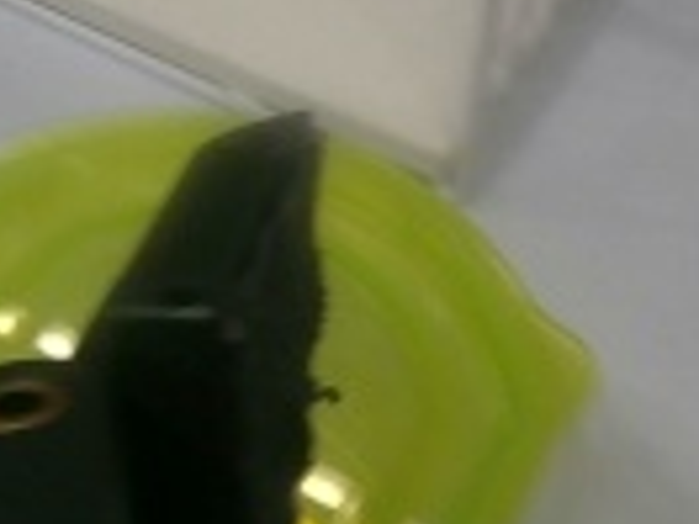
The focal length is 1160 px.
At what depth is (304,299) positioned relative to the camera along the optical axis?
92 mm

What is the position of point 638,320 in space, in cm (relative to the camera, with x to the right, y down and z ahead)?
(6.4, 1.3, 25.1)

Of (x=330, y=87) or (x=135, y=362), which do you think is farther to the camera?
(x=330, y=87)

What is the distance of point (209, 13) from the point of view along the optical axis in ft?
0.94

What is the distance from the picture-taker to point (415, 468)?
0.560 ft

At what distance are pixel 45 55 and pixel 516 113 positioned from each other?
4.76 inches

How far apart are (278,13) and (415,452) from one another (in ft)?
0.49

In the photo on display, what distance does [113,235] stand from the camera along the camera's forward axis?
197mm

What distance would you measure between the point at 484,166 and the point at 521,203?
0.041 feet

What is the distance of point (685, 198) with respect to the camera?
0.27 metres

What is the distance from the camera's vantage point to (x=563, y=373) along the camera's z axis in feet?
0.56

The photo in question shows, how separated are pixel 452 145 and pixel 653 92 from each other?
66mm

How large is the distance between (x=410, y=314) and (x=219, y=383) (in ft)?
0.36

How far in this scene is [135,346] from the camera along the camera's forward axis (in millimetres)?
73

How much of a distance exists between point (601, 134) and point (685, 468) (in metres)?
0.09

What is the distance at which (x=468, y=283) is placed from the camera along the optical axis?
0.599ft

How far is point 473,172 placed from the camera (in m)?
0.27

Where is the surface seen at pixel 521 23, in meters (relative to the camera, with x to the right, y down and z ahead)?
(0.044, -0.061, 0.289)

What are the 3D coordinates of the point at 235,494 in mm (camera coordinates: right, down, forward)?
(-7, 15, 77)

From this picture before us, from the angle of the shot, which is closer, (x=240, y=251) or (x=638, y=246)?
(x=240, y=251)
